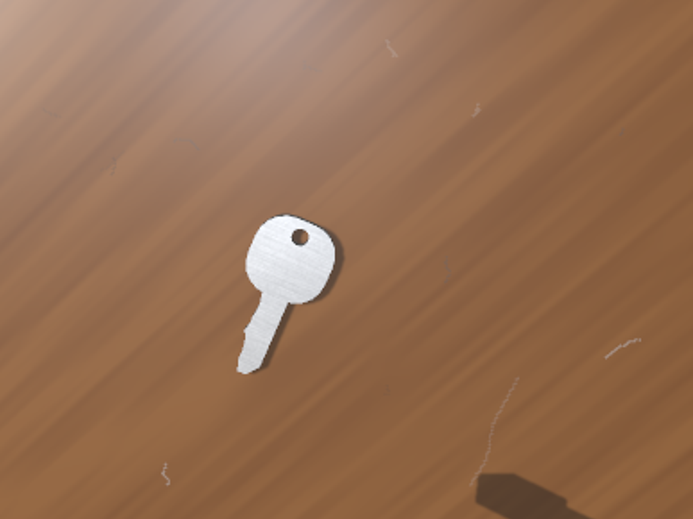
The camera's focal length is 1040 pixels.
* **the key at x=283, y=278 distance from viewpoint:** 24.0 centimeters
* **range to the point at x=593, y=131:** 23.8 centimeters
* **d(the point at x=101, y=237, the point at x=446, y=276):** 8.2 centimeters
